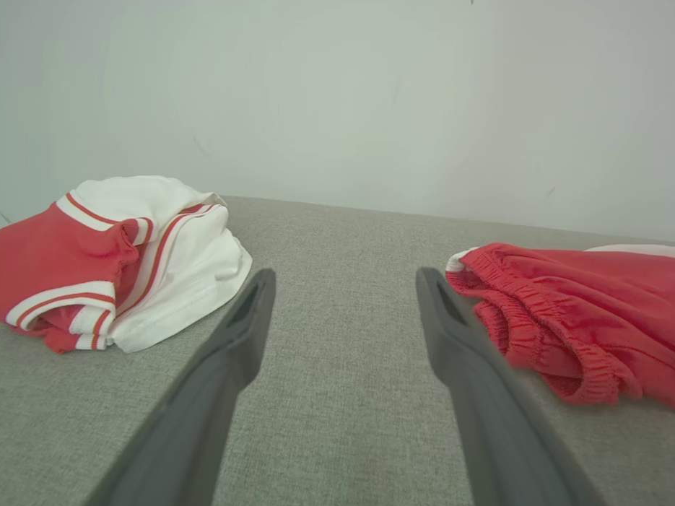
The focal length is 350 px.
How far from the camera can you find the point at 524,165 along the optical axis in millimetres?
552

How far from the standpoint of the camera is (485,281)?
250mm

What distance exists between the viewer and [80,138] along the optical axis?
0.622 m

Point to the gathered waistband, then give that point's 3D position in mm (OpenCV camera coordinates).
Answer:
[551,333], at (128, 48, 203)

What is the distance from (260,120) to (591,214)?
0.568 m

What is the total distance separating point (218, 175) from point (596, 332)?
1.930ft

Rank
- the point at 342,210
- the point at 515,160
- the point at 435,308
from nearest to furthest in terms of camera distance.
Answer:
the point at 435,308 → the point at 342,210 → the point at 515,160

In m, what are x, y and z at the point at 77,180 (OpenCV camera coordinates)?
(-0.489, -0.136, 0.660)

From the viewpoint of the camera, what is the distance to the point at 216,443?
0.068 m

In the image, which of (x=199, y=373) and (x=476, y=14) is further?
(x=476, y=14)

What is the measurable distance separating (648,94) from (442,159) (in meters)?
0.298

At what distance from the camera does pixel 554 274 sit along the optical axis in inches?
9.42

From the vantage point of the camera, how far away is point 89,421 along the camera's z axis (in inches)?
7.33

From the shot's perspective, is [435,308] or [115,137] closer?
[435,308]

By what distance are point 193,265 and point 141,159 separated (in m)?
0.460

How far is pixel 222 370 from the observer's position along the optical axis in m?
0.073

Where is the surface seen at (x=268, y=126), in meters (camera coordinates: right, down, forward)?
(-0.111, -0.204, 0.576)

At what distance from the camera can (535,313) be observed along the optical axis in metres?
0.209
